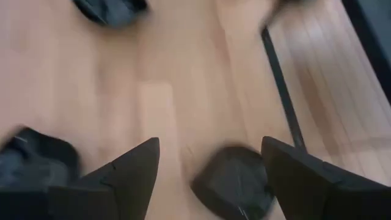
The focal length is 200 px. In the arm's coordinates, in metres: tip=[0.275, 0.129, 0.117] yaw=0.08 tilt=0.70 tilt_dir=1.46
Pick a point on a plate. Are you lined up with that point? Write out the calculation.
Plate: pixel (235, 179)
Going straight down, the gripper lands at: (184, 162)
Gap right in the image ≈ 0.056 m
Gap up in the image ≈ -0.020 m
Image right, in the arm's axes = (cos(yaw), sin(yaw)) = (cos(0.08), sin(0.08)) = (0.997, 0.080)
Image up, in the arm's axes = (-sin(yaw), cos(yaw)) = (-0.080, 0.997)
Move = gap right × image right + gap up × image up = 0.056 × (0.997, 0.080) + (-0.020) × (-0.080, 0.997) = (0.057, -0.015) m
New position = tip + move = (0.275, 0.129) + (0.057, -0.015) = (0.332, 0.114) m
Length of the move = √(0.057² + (-0.015)²) = 0.059 m
Lined up (within 0.02 m)? 0.059 ≥ 0.02, so no
